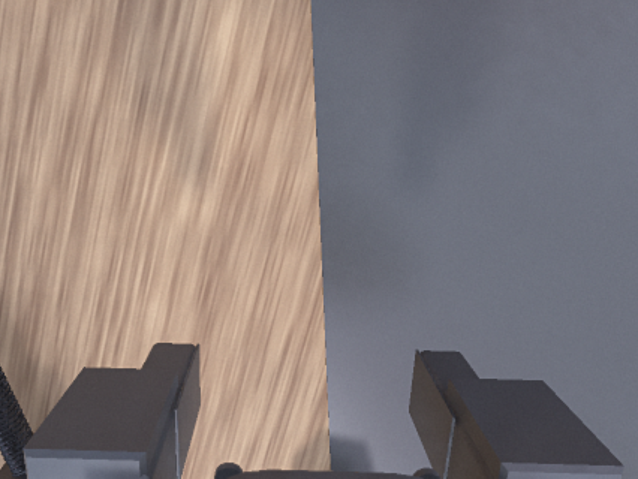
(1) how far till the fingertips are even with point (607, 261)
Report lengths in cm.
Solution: 4.8
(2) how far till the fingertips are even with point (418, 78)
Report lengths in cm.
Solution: 5.0
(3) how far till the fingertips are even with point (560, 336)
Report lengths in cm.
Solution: 4.6
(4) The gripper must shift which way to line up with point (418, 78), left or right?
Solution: right
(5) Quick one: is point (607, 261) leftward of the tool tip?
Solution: No.
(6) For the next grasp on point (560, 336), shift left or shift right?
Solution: right
